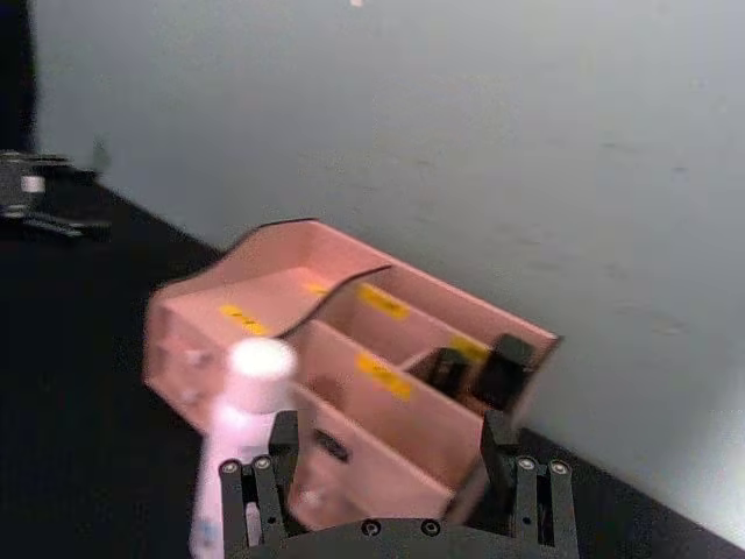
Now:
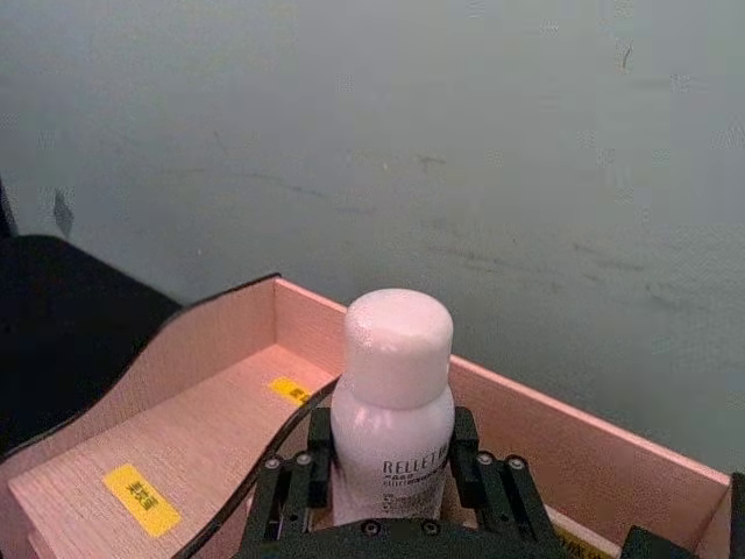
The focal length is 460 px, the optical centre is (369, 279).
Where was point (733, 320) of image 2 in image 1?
[577, 275]
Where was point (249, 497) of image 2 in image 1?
[314, 319]
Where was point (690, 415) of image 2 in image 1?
[551, 331]
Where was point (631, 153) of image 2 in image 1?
[537, 176]
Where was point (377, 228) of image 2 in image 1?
[380, 202]
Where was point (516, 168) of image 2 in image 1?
[474, 175]
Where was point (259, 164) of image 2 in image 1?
[300, 146]
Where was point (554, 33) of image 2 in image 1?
[506, 103]
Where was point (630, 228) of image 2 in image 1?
[531, 219]
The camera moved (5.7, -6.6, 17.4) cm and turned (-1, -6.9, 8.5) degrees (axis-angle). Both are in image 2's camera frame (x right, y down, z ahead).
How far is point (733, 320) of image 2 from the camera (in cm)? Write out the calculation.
In image 1: (577, 275)
Lens distortion: small
Without the rotation = (577, 275) rotated by (1, 6.9, -8.5) degrees = (644, 229)
Disparity in y = 229 - 320 = -91 px
Pixels from centre = 229 - 279 = -50 px
Depth = (focal length × move down - pixels from centre × move ahead) / disparity = (460 × (-6.6) - (-50) × 17.4) / (-91) = (-3036 - (-870)) / (-91) = -2166 / (-91) = 23.8 cm
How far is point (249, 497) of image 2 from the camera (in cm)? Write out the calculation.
In image 1: (314, 319)
Lens distortion: small
Without the rotation = (314, 319) rotated by (1, 6.9, -8.5) degrees = (375, 314)
Disparity in y = 314 - 497 = -183 px
Pixels from centre = 314 - 279 = 35 px
Depth = (focal length × move down - pixels from centre × move ahead) / disparity = (460 × (-6.6) - 35 × 17.4) / (-183) = (-3036 - 609) / (-183) = -3645 / (-183) = 19.9 cm
